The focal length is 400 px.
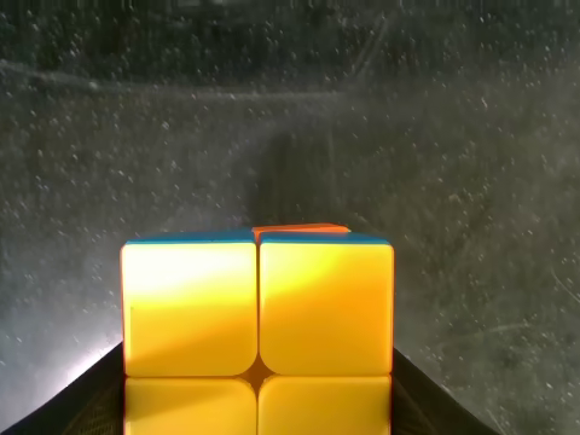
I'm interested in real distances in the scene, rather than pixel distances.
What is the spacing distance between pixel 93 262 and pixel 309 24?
0.16 meters

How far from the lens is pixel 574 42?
213 millimetres

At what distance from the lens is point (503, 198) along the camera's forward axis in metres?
0.20

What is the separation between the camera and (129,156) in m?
0.18

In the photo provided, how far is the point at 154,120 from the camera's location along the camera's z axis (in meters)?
0.19

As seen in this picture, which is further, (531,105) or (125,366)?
(531,105)

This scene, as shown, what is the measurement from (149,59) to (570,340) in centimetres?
24.4

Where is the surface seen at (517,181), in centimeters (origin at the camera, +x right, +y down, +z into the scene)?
(11.1, -1.7, 20.3)

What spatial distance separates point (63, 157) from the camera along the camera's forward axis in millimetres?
182

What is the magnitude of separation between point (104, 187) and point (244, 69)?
0.293 feet

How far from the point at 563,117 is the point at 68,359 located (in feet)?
0.88

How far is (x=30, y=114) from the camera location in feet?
0.60

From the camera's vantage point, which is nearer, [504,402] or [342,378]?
[342,378]

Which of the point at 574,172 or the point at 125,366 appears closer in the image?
the point at 125,366

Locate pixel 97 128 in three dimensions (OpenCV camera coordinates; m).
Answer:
(-0.093, -0.043, 0.185)

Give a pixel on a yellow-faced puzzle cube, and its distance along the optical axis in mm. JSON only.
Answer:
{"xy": [257, 320], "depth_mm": 75}

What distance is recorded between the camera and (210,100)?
19.1 centimetres

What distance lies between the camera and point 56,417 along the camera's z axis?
0.188ft
